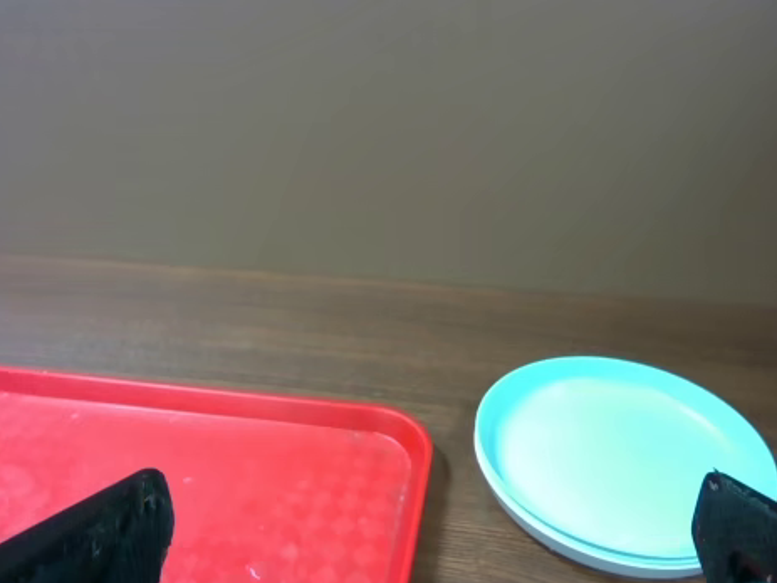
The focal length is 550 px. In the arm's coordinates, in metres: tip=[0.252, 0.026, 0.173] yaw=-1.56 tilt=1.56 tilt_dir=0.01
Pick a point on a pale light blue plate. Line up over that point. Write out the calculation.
Pale light blue plate: at (603, 434)
Going straight down, the gripper lands: below the image
Offset right in the image ≈ 0.124 m
Offset up in the image ≈ 0.236 m
Image right, in the arm's axes = (cos(yaw), sin(yaw)) = (cos(-1.56), sin(-1.56)) = (0.011, -1.000)
Image up, in the arm's axes = (-sin(yaw), cos(yaw)) = (1.000, 0.011)
Move = offset right × image right + offset up × image up = 0.124 × (0.011, -1.000) + 0.236 × (1.000, 0.011) = (0.237, -0.121) m
Goal = tip + move = (0.252, 0.026) + (0.237, -0.121) = (0.489, -0.095) m
Length of the move = √(0.237² + (-0.121)²) = 0.266 m
Lined up to begin with (within 0.02 m)? 0.266 ≥ 0.02, so no
